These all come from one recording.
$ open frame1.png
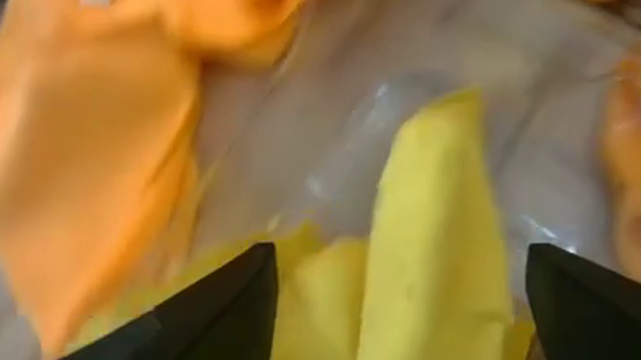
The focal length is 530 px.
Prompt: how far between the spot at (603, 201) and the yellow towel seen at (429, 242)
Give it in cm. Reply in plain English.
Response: Around 12.0cm, point to point.

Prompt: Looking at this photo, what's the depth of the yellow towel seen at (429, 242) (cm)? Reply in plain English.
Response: 19.9cm from the camera.

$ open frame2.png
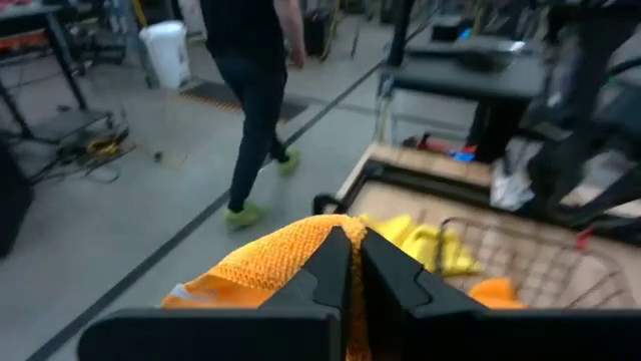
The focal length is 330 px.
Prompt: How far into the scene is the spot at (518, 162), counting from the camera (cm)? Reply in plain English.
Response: Maybe 76.5cm.

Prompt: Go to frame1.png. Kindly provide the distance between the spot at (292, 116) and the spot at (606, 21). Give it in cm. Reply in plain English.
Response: About 18.2cm apart.

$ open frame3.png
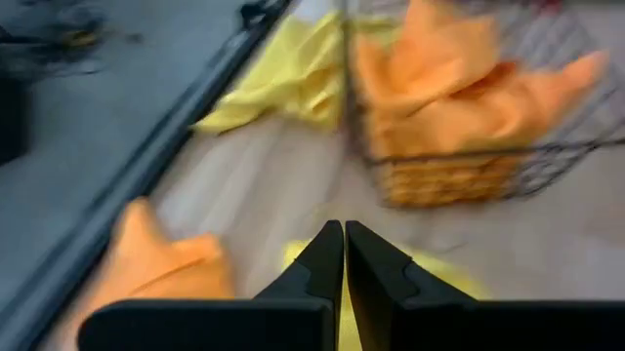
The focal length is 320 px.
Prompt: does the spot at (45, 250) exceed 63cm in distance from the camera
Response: Yes

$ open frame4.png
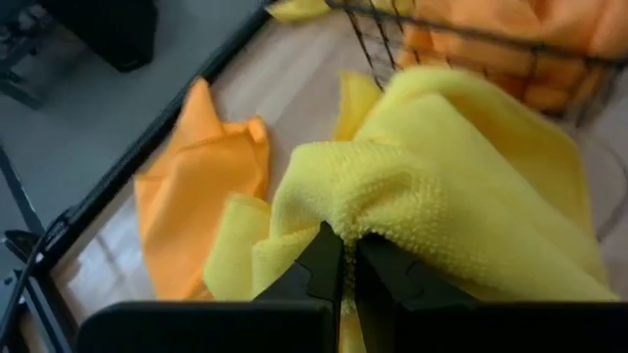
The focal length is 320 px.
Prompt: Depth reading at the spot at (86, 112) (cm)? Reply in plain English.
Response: Roughly 201.1cm from the viewpoint.

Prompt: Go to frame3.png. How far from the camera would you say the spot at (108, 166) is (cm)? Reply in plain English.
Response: Somewhere near 167.7cm.

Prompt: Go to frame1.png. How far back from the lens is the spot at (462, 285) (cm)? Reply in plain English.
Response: Approximately 20.5cm.

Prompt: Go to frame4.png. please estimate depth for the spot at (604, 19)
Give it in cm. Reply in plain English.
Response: Roughly 19.4cm.

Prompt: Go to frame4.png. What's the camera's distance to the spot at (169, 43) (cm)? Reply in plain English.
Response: Roughly 209.5cm from the viewpoint.

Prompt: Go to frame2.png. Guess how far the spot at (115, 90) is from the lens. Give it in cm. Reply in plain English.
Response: Looks like 354.8cm.

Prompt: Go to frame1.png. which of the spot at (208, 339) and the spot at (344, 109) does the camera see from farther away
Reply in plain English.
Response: My answer is the spot at (344, 109).

